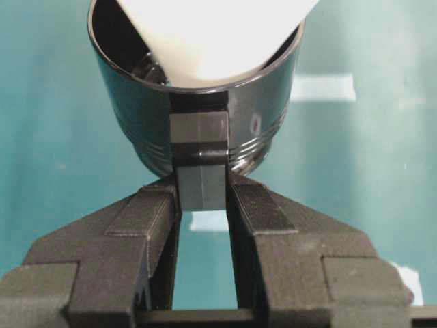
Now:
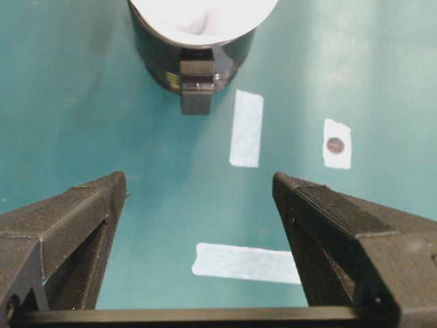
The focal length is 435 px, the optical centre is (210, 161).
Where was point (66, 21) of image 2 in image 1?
[89, 178]
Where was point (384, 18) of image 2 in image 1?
[434, 128]
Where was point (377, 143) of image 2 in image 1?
out of view
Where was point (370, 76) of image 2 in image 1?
[428, 200]
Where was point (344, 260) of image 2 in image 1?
on the gripper
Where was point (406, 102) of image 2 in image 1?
out of view
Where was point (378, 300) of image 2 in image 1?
on the gripper
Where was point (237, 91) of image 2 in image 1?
hidden
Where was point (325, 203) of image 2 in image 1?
on the gripper
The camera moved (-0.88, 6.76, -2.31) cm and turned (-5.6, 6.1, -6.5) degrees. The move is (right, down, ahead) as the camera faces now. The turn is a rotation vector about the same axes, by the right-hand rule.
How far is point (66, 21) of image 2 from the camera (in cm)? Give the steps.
In image 1: (89, 178)
Lens distortion: small
Corrected for the turn = (89, 178) rotated by (5.6, -6.1, 6.5) degrees = (38, 118)
Shift in y = 118 - 21 = 97 px
Pixels from centre = 118 - 161 = -43 px
Depth = (focal length * move down - pixels from centre * move ahead) / shift = (435 * 6.76 - (-43) * (-2.31)) / 97 = (2940.6 - 99.33) / 97 = 2841.27 / 97 = 29.3 cm
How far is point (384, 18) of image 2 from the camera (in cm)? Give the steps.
In image 1: (434, 128)
Lens distortion: small
Corrected for the turn = (434, 128) rotated by (5.6, -6.1, 6.5) degrees = (385, 110)
Shift in y = 110 - 18 = 92 px
Pixels from centre = 110 - 161 = -51 px
Depth = (focal length * move down - pixels from centre * move ahead) / shift = (435 * 6.76 - (-51) * (-2.31)) / 92 = (2940.6 - 117.81) / 92 = 2822.79 / 92 = 30.7 cm
